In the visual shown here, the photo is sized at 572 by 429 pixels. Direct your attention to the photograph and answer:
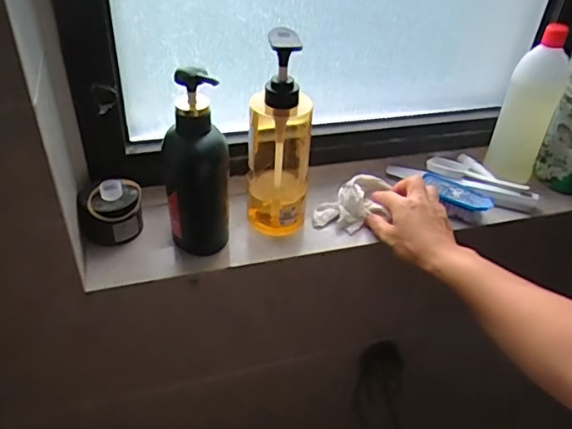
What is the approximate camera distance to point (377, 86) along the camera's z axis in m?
0.684

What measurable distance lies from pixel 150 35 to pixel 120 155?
14.1 cm

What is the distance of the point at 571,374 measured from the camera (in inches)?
15.96

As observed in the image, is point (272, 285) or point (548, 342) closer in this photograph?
point (548, 342)

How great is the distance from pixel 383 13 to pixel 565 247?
392 mm

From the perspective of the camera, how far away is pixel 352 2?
22.86 inches

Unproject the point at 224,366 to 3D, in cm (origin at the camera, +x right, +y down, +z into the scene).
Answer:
(-8.2, 20.1, 70.0)

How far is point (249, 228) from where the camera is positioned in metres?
0.622

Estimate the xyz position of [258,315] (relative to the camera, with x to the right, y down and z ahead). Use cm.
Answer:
(-3.4, 12.4, 64.9)

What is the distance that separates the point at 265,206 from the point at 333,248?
91mm

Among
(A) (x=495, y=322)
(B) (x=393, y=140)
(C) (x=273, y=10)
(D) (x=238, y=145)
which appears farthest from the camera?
(B) (x=393, y=140)

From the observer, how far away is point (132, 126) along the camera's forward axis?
0.612 metres

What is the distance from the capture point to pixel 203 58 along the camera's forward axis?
1.920ft

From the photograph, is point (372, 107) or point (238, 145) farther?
point (372, 107)

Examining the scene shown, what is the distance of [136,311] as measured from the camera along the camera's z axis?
587mm

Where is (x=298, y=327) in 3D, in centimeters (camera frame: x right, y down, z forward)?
(1.6, 15.0, 70.0)

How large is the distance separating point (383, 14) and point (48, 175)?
15.45 inches

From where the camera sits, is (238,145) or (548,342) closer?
(548,342)

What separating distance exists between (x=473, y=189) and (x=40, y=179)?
19.91 inches

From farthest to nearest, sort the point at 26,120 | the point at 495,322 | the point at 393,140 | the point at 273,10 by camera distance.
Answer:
1. the point at 393,140
2. the point at 273,10
3. the point at 495,322
4. the point at 26,120

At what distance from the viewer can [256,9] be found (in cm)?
56.3

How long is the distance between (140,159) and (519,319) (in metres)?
0.426

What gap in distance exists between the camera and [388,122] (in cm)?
70.4
